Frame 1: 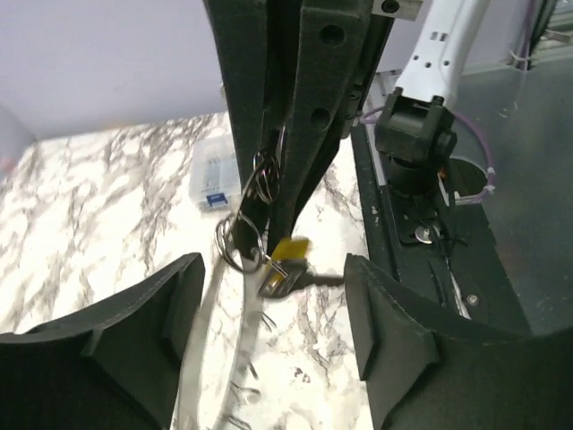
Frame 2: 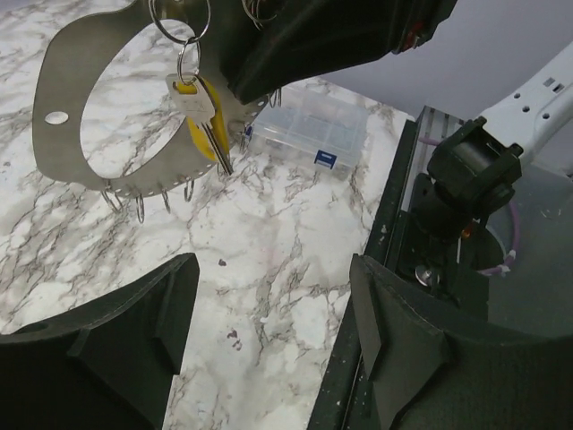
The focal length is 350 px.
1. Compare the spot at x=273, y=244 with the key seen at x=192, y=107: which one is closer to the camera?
key seen at x=192, y=107
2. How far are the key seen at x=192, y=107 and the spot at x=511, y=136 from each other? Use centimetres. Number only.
32.2
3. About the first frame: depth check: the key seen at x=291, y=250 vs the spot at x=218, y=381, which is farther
spot at x=218, y=381
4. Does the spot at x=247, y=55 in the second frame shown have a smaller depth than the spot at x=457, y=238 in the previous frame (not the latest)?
Yes
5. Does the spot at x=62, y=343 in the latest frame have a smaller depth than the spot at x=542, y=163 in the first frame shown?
Yes
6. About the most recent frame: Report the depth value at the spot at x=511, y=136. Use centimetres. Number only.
34.3
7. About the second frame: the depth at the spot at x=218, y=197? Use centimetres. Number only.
43.2
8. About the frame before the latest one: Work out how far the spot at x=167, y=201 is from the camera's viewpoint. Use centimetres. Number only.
58.7
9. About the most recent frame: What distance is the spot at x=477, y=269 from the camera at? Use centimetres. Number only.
44.6
